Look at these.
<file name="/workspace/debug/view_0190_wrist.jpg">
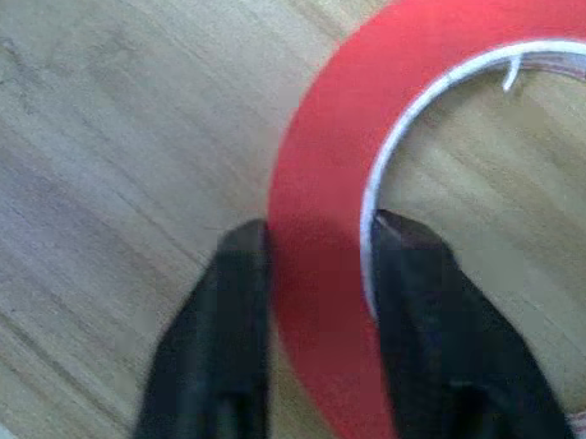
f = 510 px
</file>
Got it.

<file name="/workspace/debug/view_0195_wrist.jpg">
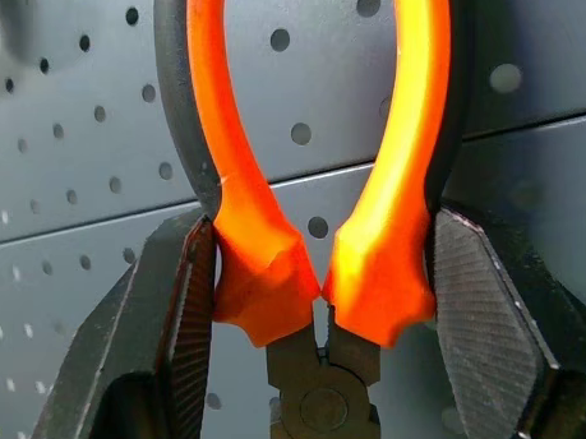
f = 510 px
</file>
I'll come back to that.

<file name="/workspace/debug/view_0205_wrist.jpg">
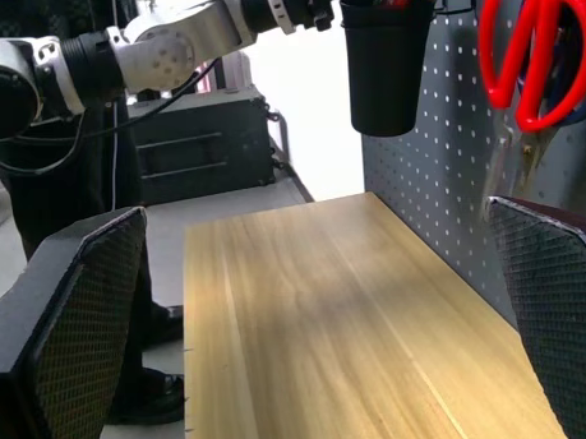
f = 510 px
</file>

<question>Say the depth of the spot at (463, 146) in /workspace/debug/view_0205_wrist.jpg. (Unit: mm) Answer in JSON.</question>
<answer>{"estimate_mm": 477}</answer>
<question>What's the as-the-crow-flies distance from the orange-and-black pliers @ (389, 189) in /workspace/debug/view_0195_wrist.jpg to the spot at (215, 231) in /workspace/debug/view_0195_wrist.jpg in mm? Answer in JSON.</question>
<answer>{"estimate_mm": 30}</answer>
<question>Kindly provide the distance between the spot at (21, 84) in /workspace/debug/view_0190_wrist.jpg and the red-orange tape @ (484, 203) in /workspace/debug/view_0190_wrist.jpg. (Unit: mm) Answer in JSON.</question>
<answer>{"estimate_mm": 103}</answer>
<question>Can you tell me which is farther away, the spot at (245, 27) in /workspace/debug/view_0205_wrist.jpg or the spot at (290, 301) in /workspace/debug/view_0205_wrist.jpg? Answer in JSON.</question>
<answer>{"estimate": "spot at (290, 301) in /workspace/debug/view_0205_wrist.jpg"}</answer>
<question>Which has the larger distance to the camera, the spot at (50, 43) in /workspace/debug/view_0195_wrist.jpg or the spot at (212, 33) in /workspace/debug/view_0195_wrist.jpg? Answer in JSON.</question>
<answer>{"estimate": "spot at (50, 43) in /workspace/debug/view_0195_wrist.jpg"}</answer>
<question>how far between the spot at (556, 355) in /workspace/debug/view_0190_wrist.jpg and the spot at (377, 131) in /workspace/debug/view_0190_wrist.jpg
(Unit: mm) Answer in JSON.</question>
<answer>{"estimate_mm": 63}</answer>
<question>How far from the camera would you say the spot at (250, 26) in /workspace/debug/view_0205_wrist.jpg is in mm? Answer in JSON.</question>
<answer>{"estimate_mm": 398}</answer>
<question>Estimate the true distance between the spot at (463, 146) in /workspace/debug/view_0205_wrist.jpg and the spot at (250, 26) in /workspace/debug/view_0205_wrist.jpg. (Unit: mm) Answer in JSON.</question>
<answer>{"estimate_mm": 227}</answer>
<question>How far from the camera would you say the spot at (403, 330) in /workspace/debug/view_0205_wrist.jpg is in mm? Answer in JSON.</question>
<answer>{"estimate_mm": 462}</answer>
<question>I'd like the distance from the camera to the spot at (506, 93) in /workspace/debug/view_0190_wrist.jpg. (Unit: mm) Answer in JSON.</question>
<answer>{"estimate_mm": 109}</answer>
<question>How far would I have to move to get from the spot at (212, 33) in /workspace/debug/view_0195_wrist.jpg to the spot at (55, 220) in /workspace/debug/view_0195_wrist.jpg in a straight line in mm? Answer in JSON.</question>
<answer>{"estimate_mm": 150}</answer>
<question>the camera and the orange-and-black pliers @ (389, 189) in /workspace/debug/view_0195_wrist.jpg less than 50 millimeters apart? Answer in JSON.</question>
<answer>{"estimate": false}</answer>
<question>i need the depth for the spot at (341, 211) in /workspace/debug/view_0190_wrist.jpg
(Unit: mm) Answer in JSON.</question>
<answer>{"estimate_mm": 95}</answer>
